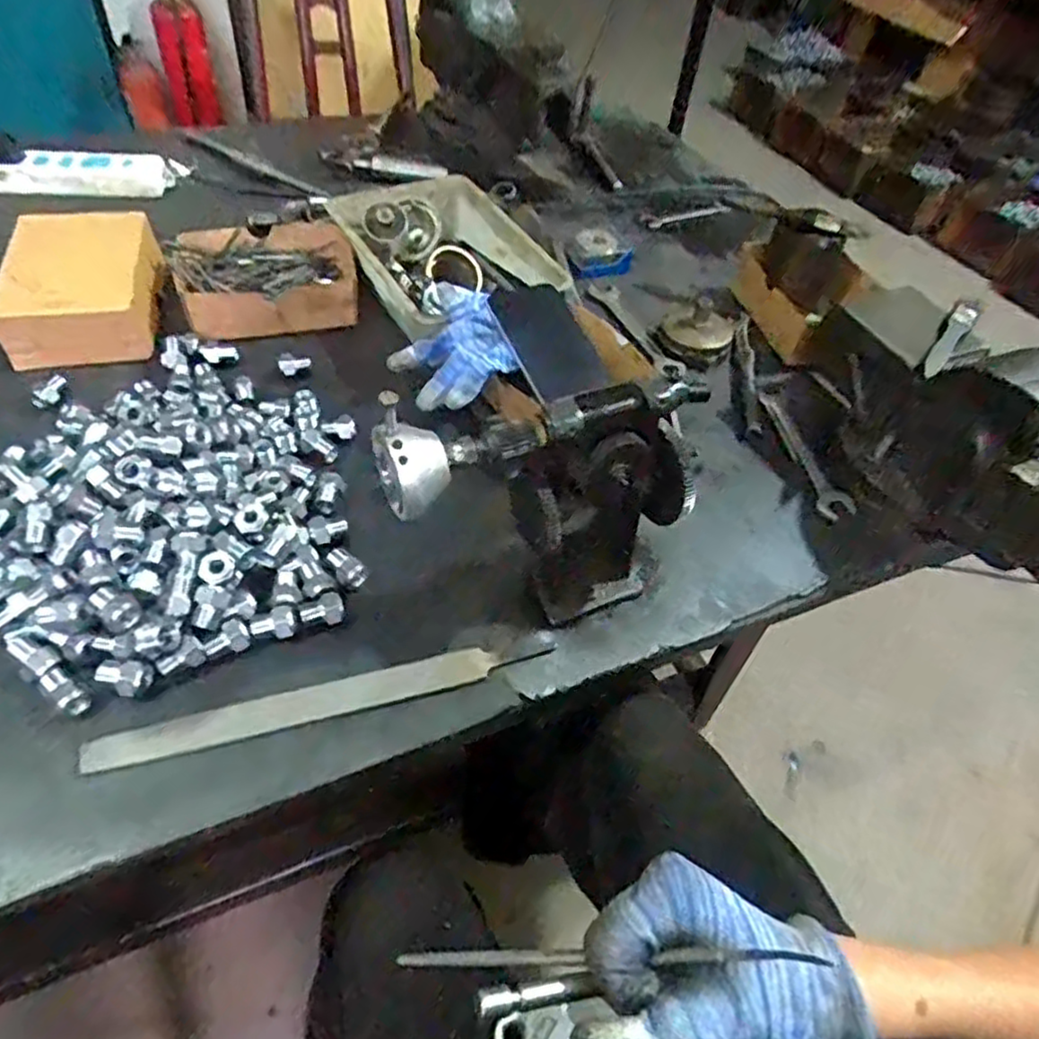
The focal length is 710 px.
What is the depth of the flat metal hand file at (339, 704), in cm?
47.1
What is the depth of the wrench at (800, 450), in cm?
67.0
